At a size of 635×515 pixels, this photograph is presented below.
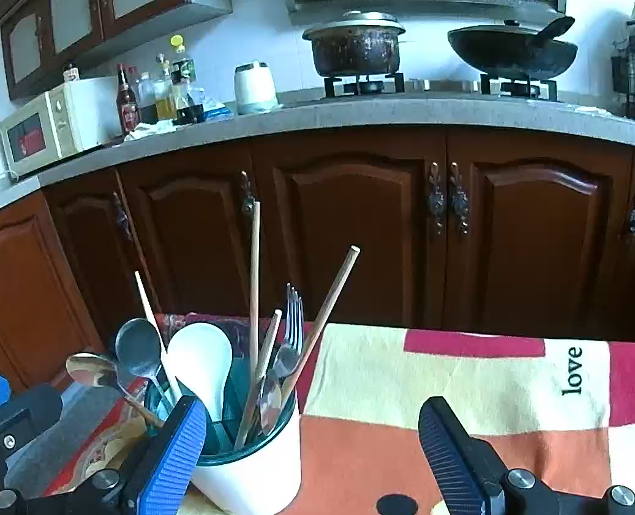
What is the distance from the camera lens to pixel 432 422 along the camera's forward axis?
0.103m

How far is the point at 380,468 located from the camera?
30.9cm

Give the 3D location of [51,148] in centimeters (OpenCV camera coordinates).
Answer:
(-97.8, -44.7, 112.1)

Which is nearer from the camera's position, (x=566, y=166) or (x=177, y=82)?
(x=566, y=166)

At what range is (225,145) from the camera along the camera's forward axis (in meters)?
0.780

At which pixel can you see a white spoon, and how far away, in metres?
[202,362], 0.293 metres

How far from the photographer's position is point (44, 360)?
99.9 centimetres

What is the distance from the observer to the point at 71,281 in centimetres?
112.0

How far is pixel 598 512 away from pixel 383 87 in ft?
3.233

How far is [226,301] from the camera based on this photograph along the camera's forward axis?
38.68 inches

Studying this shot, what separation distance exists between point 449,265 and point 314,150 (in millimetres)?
363

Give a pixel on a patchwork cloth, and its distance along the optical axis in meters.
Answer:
[487, 423], 0.328 meters

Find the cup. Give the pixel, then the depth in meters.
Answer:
(251, 472), 0.228 meters

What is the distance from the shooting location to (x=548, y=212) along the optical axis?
64.5 cm

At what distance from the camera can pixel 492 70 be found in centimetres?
76.1

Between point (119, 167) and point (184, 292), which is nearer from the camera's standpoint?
point (119, 167)

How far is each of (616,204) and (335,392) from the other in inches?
26.41

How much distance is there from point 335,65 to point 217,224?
0.478m

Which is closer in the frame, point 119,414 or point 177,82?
point 119,414

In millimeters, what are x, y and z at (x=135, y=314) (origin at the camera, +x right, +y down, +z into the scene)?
(-589, 171, 1117)

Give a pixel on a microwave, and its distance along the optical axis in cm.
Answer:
(52,126), 108.2 cm
